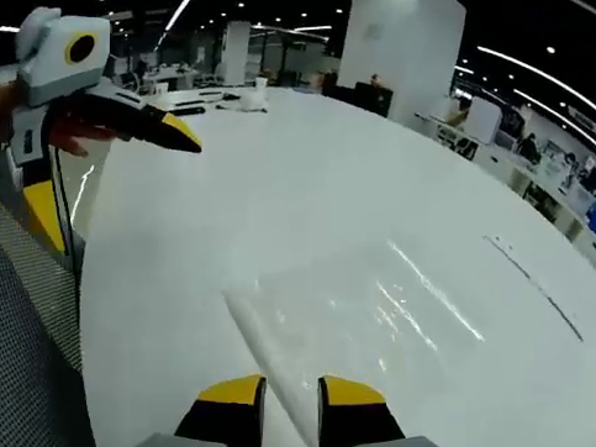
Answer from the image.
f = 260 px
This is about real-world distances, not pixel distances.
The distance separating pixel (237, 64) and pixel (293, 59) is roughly 1313 mm.
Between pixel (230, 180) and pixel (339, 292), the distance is 243 mm.
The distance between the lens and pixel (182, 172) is 393 mm.
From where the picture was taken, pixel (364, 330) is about 206 mm away.
